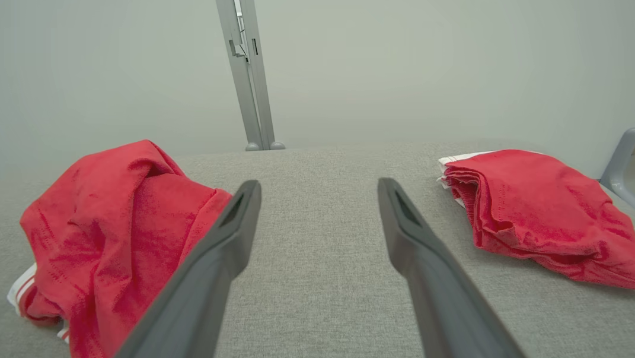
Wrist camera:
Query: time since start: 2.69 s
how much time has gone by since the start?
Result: 2.69 s
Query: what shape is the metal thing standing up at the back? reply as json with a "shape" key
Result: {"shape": "long, narrow and straight, like a post"}
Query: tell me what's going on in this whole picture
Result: two pieces of red fabric with some white at the edges are lying on a grey speckled surface, one on each side. the dark jaws of a gripper reach in from the bottom, open and with nothing held between them. behind it all is a plain pale backdrop with a grey metal post in front of it.
Query: Check whether the distance from the camera to the slanted post at (619, 160) is below 400 mm. Reply YES or NO.
Result: NO
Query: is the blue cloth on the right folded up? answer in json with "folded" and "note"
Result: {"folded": true, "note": "the cloth on the right is red, not blue"}
